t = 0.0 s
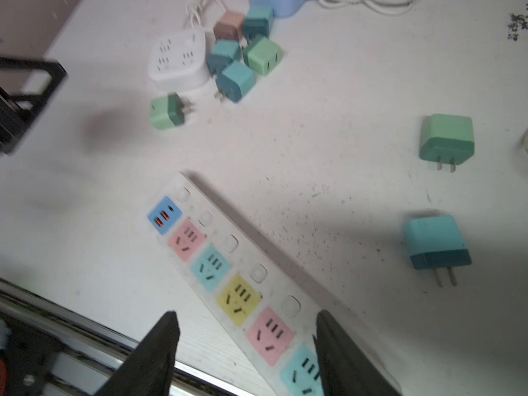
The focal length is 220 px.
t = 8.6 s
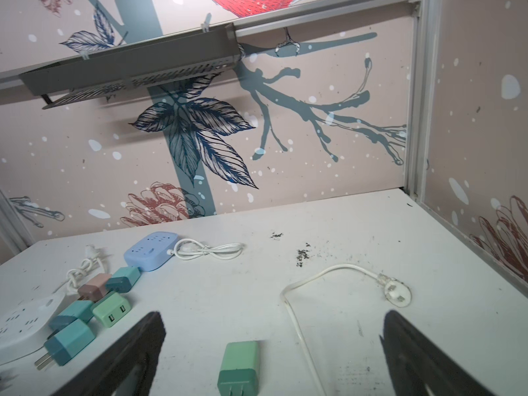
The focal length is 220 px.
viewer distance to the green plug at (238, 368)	25.2 centimetres
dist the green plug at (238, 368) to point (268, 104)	51.9 centimetres
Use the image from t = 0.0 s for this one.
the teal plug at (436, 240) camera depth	22.5 centimetres
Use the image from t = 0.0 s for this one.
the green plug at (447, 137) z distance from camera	25.4 centimetres
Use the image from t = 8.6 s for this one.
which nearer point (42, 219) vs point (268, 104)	Point (268, 104)
